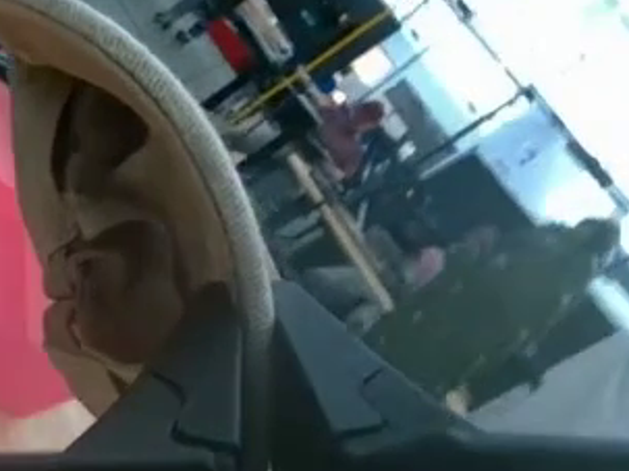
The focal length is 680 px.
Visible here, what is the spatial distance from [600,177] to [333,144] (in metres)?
1.822

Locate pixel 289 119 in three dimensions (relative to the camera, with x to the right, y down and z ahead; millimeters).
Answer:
(-130, -564, 3290)

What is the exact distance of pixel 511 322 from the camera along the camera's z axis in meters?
0.451

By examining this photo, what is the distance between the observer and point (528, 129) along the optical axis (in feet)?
14.826

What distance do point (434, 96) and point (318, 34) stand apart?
1.649 metres

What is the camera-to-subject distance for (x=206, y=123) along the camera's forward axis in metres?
0.094

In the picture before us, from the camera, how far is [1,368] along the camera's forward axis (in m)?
0.372

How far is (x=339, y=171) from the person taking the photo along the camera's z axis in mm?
3649

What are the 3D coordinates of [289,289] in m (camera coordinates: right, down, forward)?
(-0.004, 0.008, 0.103)

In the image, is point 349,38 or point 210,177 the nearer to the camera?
point 210,177

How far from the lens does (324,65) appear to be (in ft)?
10.200

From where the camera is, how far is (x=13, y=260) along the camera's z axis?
0.511 meters

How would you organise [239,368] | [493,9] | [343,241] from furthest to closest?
1. [493,9]
2. [343,241]
3. [239,368]

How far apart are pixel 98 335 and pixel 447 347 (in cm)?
36.2

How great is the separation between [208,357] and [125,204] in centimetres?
4.6

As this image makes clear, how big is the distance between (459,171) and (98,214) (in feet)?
14.222

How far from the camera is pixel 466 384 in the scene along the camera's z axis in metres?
0.484

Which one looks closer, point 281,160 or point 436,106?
point 281,160

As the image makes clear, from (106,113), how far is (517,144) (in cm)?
464.2

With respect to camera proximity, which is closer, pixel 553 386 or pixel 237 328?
pixel 237 328

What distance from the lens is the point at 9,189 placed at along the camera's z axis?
563 millimetres

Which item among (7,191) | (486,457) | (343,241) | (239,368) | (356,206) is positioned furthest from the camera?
(356,206)

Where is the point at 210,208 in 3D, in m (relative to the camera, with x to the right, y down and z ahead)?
(-0.015, -0.004, 0.094)
